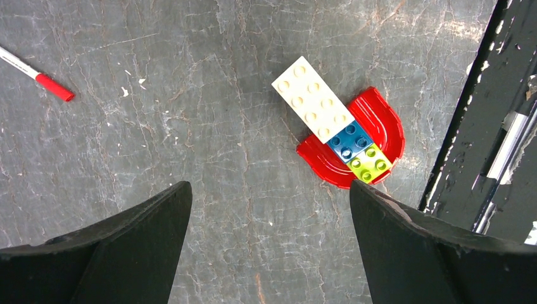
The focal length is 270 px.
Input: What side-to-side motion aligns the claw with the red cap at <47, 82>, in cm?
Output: 25.0 cm left.
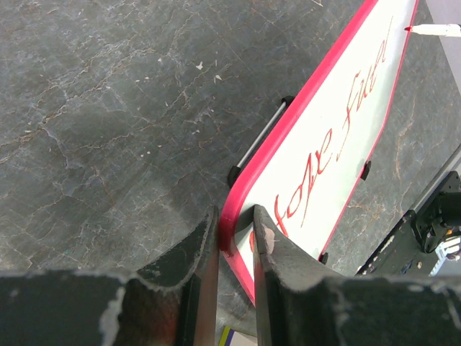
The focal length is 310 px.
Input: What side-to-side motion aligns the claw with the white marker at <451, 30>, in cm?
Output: 18.0 cm right.
